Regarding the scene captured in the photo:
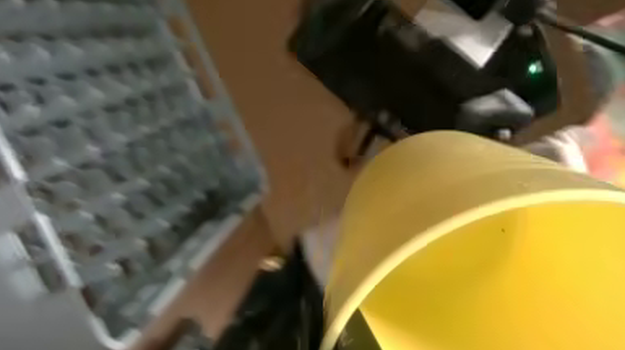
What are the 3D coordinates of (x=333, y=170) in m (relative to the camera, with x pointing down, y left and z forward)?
(-0.009, -0.042, 1.047)

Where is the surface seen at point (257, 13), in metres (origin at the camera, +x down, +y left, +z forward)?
(-0.306, 0.104, 0.982)

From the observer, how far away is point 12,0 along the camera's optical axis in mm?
553

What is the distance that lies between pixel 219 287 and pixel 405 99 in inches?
23.12

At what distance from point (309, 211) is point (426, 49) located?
0.80m

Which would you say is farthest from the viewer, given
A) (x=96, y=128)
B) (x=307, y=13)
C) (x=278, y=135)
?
(x=278, y=135)

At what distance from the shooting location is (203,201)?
0.80 m

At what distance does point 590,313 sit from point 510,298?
1.9 centimetres

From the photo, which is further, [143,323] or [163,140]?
[163,140]

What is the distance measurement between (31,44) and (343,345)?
0.62 metres

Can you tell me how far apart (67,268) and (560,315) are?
1.295 ft

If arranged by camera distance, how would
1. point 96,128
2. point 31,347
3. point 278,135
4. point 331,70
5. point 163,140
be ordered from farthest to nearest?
point 278,135 → point 163,140 → point 96,128 → point 31,347 → point 331,70

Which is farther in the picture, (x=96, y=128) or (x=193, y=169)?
(x=193, y=169)

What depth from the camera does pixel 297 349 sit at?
74 millimetres

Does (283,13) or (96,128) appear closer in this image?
(96,128)

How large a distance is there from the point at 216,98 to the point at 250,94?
168 millimetres

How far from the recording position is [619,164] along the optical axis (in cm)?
198.1

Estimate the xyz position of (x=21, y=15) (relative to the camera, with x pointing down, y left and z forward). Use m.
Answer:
(-0.174, 0.315, 0.564)

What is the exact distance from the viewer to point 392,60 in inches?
12.29

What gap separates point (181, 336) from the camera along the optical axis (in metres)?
0.69

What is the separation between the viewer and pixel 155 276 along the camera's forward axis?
59.7cm

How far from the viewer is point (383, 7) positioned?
0.32 metres

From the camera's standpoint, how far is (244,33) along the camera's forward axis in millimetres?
997
